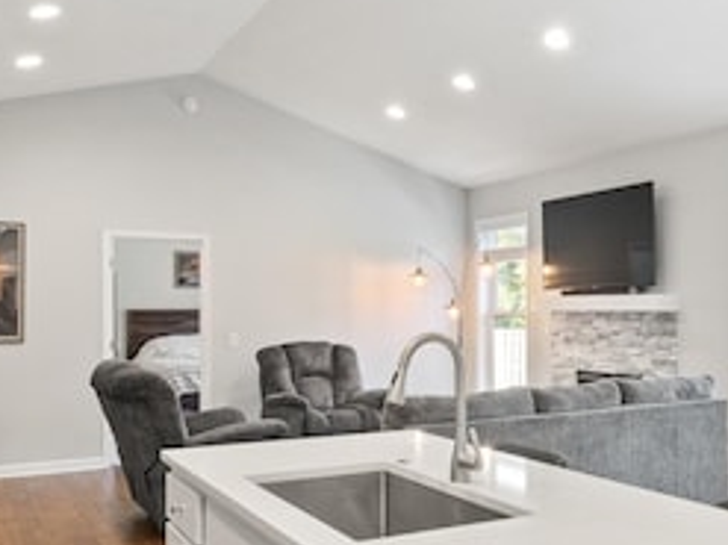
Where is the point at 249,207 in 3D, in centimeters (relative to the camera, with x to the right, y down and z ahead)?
(-99, -56, 825)

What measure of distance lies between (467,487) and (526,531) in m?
0.40

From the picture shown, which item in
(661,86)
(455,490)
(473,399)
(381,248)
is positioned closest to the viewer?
(455,490)

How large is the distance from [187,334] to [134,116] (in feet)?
6.28

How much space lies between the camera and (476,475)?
2271 millimetres

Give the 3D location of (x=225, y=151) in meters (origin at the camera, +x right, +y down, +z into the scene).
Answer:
(-1.18, -1.04, 8.16)

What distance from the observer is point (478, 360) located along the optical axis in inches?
349

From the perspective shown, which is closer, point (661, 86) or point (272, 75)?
point (661, 86)

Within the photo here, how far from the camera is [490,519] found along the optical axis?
203cm

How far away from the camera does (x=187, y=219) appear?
7.99 metres

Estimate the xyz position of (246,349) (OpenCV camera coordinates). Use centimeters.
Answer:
(-101, 69, 815)

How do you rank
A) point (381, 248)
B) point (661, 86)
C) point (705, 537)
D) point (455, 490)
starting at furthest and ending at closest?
1. point (381, 248)
2. point (661, 86)
3. point (455, 490)
4. point (705, 537)

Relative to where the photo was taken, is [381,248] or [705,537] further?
[381,248]

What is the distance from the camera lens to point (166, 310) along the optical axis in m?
8.18

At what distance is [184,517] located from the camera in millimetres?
2592

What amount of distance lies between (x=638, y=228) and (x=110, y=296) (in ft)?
13.8

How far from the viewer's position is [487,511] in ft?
6.68

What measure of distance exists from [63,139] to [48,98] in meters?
0.34

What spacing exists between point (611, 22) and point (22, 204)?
476cm

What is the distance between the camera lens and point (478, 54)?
233 inches

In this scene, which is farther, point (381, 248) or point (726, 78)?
point (381, 248)

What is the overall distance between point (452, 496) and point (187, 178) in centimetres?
622

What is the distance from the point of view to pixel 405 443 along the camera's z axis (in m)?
2.81
